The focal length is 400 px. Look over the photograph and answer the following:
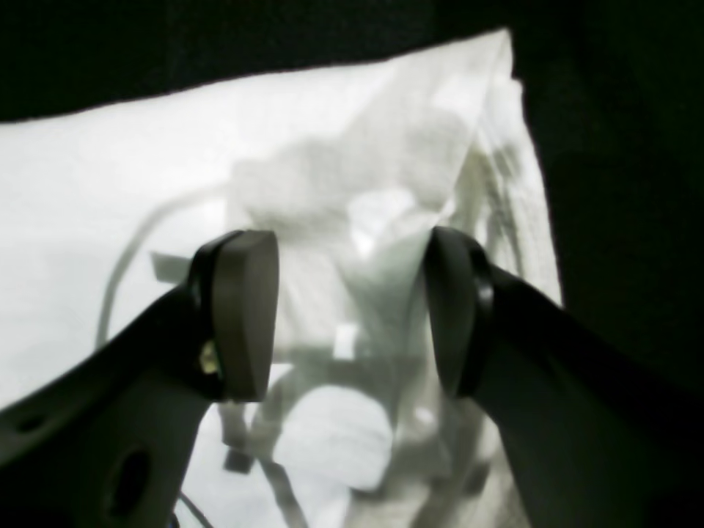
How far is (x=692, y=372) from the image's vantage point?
0.379 feet

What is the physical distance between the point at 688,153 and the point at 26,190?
17.5 cm

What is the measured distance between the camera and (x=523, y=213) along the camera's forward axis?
0.104m

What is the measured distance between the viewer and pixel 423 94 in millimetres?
95

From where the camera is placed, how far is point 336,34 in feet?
0.328

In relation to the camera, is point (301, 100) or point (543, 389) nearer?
point (543, 389)

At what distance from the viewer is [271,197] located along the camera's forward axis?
4.00 inches

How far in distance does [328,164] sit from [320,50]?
0.030 meters

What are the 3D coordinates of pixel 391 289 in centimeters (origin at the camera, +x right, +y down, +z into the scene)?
(1.0, 0.6, 10.1)

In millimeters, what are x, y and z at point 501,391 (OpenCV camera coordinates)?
(28, 24, 76)

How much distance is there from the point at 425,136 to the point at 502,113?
22 mm

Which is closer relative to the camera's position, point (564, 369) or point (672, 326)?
point (564, 369)

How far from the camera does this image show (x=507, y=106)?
9.8 cm

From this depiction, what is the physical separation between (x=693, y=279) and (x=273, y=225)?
0.370 feet

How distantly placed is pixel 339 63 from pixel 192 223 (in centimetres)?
5.7

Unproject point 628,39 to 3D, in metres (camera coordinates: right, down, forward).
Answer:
(0.065, -0.053, 0.094)

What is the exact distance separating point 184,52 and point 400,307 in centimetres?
8.8

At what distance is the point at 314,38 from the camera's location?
10.1 cm

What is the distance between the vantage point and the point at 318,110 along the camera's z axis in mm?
100

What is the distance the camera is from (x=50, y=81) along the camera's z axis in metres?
0.111

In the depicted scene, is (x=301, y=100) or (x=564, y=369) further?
(x=301, y=100)
